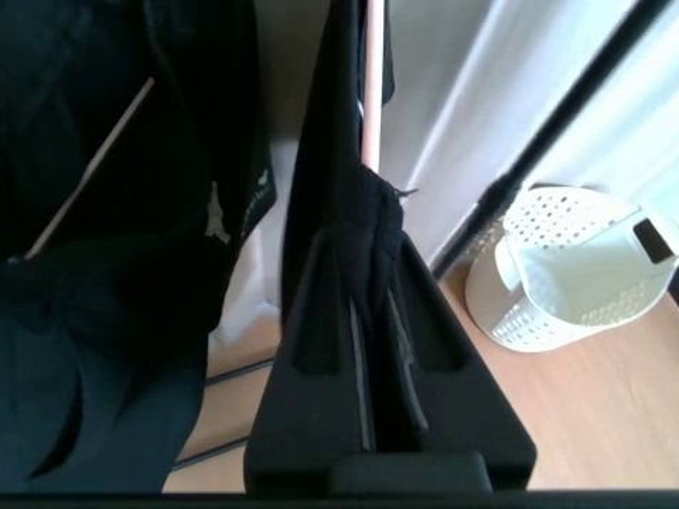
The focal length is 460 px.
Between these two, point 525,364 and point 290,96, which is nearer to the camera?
point 290,96

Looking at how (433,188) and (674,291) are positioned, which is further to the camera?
(674,291)

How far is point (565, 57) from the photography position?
0.692m

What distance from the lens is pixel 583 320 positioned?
51.22 inches

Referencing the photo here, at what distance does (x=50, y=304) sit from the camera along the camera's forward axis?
21.7 cm

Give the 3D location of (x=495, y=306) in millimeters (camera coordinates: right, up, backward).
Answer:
(411, -137, -1222)

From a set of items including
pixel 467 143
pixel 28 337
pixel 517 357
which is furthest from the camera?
pixel 517 357

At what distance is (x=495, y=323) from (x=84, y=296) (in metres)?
1.183

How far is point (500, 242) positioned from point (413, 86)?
2.032 feet

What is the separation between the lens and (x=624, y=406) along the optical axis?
52.12 inches

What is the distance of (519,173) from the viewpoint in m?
0.480

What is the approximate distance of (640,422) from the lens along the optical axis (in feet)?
4.285

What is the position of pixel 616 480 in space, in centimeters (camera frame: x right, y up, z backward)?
(73.0, -59.7, -121.9)

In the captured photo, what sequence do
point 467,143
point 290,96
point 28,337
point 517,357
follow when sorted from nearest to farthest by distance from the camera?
point 28,337, point 290,96, point 467,143, point 517,357

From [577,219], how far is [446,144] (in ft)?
2.144

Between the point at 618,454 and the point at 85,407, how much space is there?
1.427 meters

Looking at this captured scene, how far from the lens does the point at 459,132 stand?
2.794 feet

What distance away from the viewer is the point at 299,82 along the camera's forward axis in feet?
1.699

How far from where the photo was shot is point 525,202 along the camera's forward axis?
1246mm

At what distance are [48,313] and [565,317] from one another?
1.417m

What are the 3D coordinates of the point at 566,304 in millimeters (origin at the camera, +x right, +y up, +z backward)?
(679, -151, -1387)

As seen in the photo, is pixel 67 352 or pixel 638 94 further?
pixel 638 94

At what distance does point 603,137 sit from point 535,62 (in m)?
0.430
